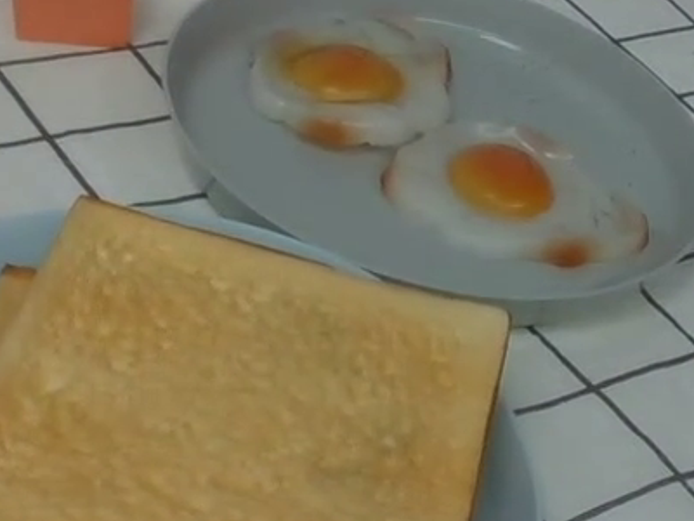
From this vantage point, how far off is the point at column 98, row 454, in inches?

Roughly 13.3 inches from the viewpoint.

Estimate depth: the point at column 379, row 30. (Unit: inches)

Its depth is about 22.6 inches.

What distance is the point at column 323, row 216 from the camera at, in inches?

Maybe 19.2 inches.

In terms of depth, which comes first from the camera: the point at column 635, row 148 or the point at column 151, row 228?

I'd say the point at column 151, row 228.

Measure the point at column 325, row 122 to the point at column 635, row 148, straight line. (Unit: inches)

Best guess: 4.5 inches.

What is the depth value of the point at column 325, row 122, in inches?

20.5 inches or so.

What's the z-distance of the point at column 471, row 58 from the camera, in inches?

Its depth is about 23.1 inches.

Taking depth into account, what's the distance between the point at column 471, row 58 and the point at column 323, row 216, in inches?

About 5.0 inches apart.

